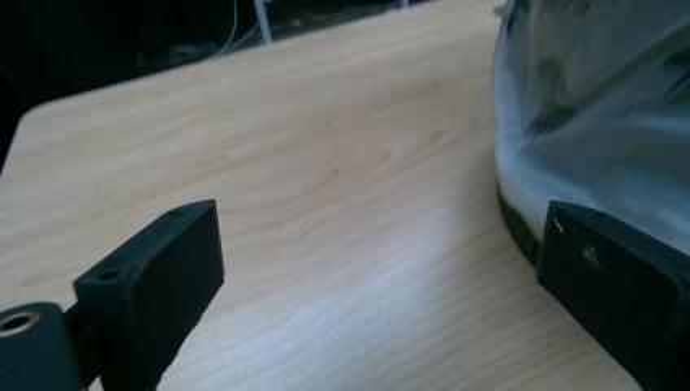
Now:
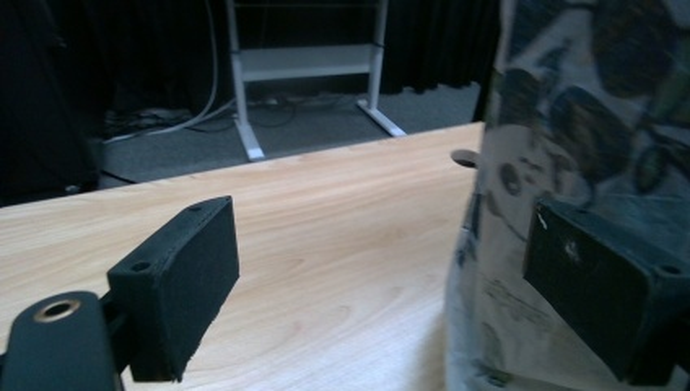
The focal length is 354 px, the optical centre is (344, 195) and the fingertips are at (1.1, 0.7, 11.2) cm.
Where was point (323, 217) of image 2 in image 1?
[354, 80]
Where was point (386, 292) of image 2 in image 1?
[427, 137]
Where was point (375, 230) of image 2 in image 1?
[411, 85]
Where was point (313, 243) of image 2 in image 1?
[345, 103]
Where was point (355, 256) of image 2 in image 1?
[391, 110]
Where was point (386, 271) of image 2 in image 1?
[425, 119]
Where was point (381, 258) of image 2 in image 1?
[419, 108]
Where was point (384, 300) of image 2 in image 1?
[425, 143]
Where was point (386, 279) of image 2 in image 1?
[425, 126]
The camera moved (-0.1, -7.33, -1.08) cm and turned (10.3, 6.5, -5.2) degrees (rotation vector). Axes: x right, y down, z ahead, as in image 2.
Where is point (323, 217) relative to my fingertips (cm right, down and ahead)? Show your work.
Same point in image 1: (354, 80)
Lens distortion: small
Corrected for the turn = (354, 80) rotated by (-10.3, -6.5, 5.2) degrees = (321, 147)
Disparity in y = 147 − 217 = -70 px
Pixels from centre = 147 − 195 = -48 px
Depth = (focal length × move down − pixels from centre × move ahead) ÷ disparity = (354 × (-7.33) − (-48) × (-1.08)) ÷ (-70) = (-2594.82 − 51.84) ÷ (-70) = -2646.66 ÷ (-70) = 37.8 cm
Right of the camera = (x − centre x) × depth ÷ focal length = (323 − 344) × 37.8 ÷ 354 = -2.2 cm
Down from the camera = (y − centre y) × depth ÷ focal length = (217 − 195) × 37.8 ÷ 354 = 2.3 cm
Offset = (right, down, depth) − fingertips = (-2.2, 2.3, 37.8) − (1.1, 0.7, 11.2) = (-3.3, 1.6, 26.6) cm
Would the fingertips close on that exact spot? no
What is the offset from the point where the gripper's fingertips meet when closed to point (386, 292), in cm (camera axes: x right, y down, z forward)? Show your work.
Same point in image 1: (427, 137)
Lens distortion: small
Corrected for the turn = (427, 137) rotated by (-10.3, -6.5, 5.2) degrees = (387, 207)
Disparity in y = 207 − 292 = -85 px
Pixels from centre = 207 − 195 = 12 px
Depth = (focal length × move down − pixels from centre × move ahead) ÷ disparity = (354 × (-7.33) − 12 × (-1.08)) ÷ (-85) = (-2594.82 − (-12.96)) ÷ (-85) = -2581.86 ÷ (-85) = 30.4 cm
Right of the camera = (x − centre x) × depth ÷ focal length = (386 − 344) × 30.4 ÷ 354 = 3.6 cm
Down from the camera = (y − centre y) × depth ÷ focal length = (292 − 195) × 30.4 ÷ 354 = 8.3 cm
Offset = (right, down, depth) − fingertips = (3.6, 8.3, 30.4) − (1.1, 0.7, 11.2) = (2.5, 7.6, 19.2) cm
Would the fingertips close on that exact spot? no
